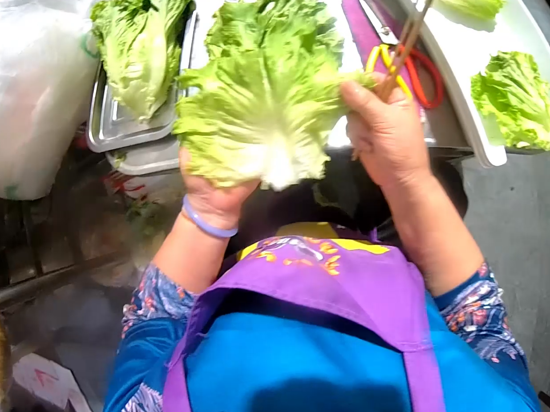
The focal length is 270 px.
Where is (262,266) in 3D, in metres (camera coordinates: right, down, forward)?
(-0.010, 0.046, 0.206)

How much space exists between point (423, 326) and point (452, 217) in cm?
12.5

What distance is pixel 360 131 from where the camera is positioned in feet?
0.834

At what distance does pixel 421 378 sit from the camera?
142mm

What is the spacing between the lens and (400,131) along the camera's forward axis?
21.5 cm

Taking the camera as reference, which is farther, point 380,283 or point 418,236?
point 418,236

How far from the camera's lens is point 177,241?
294mm

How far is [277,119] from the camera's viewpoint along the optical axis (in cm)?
25.5

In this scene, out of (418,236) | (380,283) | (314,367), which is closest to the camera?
(314,367)

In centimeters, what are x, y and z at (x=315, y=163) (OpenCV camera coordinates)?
(3.9, -4.2, 26.4)

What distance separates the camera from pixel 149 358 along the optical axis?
0.682 feet

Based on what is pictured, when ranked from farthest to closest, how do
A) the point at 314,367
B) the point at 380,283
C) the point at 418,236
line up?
1. the point at 418,236
2. the point at 380,283
3. the point at 314,367

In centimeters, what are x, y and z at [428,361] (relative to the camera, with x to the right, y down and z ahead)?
(11.0, 11.2, 15.2)

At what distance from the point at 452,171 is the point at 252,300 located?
40.8 cm

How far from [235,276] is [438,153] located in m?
0.396

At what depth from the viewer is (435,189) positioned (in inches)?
9.21

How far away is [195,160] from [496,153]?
336 millimetres

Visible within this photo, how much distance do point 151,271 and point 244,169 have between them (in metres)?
0.166

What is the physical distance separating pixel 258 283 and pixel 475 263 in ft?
0.798

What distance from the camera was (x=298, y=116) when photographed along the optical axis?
0.245m

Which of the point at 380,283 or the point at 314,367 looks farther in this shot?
the point at 380,283

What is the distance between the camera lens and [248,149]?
0.271 metres
